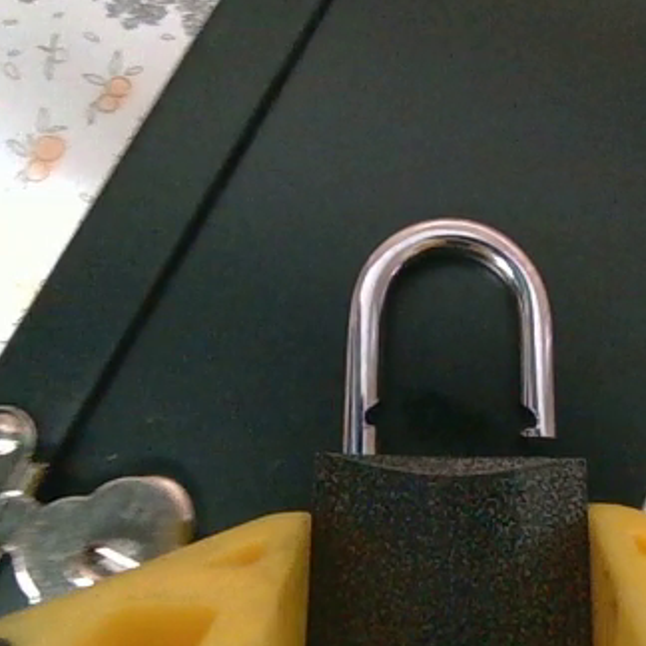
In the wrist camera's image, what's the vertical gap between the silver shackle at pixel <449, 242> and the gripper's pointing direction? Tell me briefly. 2.8 cm up in the wrist view.
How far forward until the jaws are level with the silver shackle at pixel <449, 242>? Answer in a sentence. I'd say 2.6 cm.
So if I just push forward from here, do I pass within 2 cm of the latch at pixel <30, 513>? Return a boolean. False
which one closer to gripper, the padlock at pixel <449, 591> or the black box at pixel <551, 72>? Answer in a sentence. My pick is the padlock.
